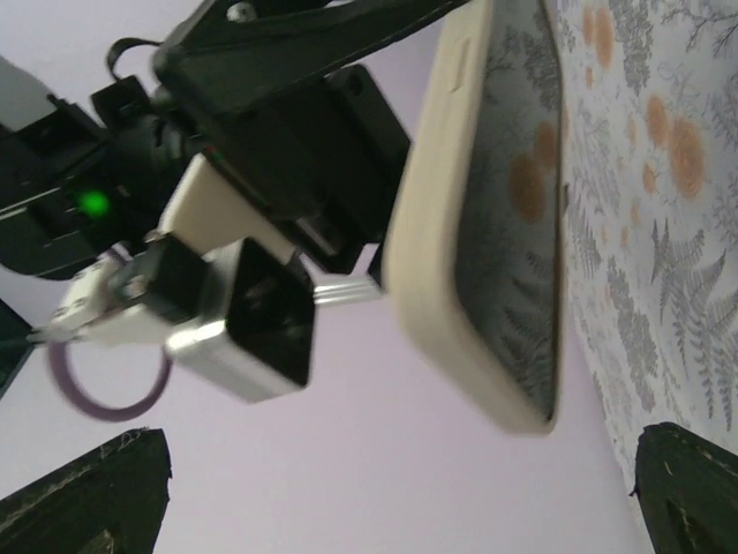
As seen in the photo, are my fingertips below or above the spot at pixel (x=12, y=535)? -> above
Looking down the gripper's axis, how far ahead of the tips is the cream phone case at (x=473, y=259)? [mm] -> 9
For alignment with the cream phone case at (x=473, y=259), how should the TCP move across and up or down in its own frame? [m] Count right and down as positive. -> (0.012, -0.037)
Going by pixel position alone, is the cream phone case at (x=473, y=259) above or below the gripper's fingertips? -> above
